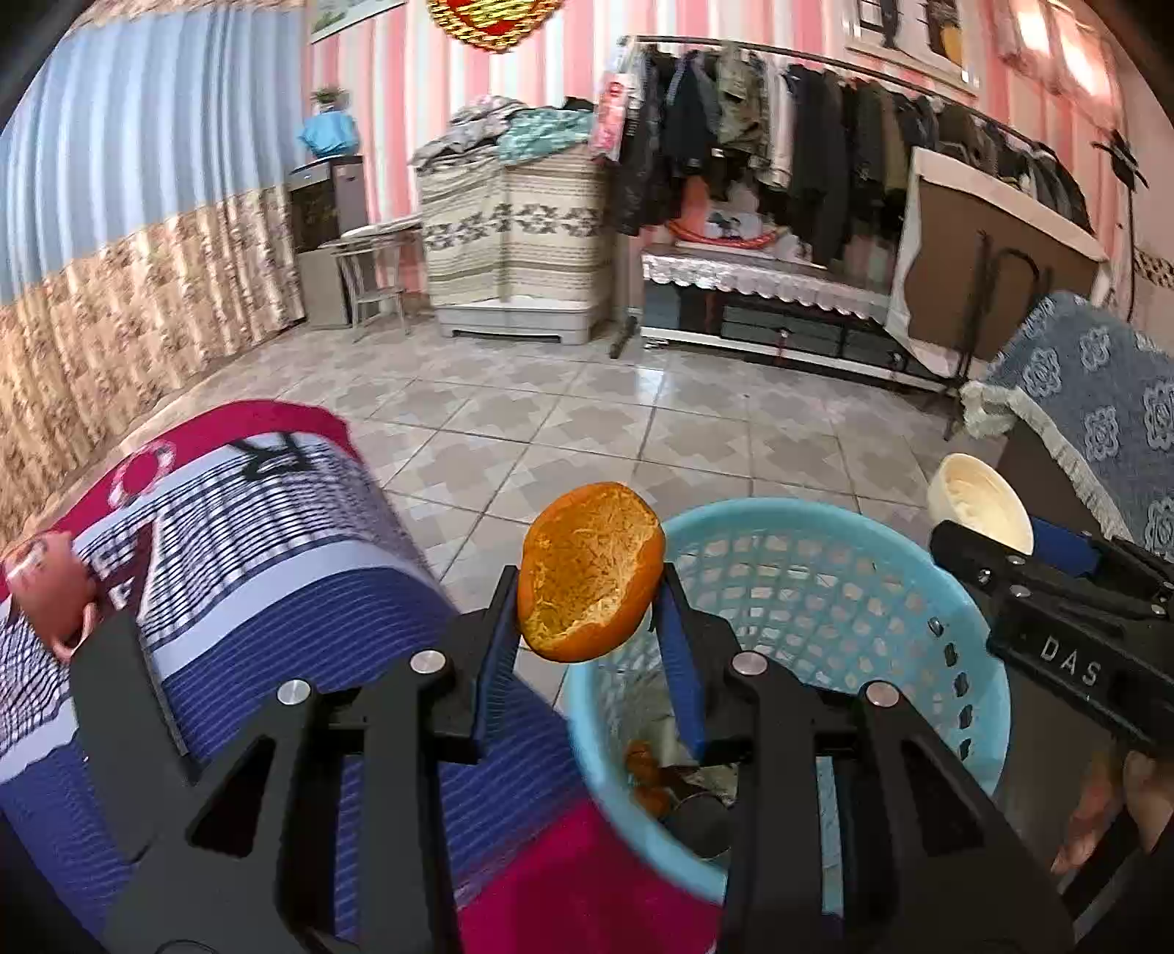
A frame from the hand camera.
### Centring the light blue trash basket located at column 844, row 558 horizontally in the frame: does it need to travel right or left?
Left

### Is the light blue trash basket located at column 844, row 558 farther from the camera or closer to it than the orange peel?
Farther

### If the orange peel stays put, which way does the light blue trash basket located at column 844, row 558 go to reach it, right or left?
Left

### Can you confirm whether the orange peel is narrower than 8.3 centimeters?
Yes

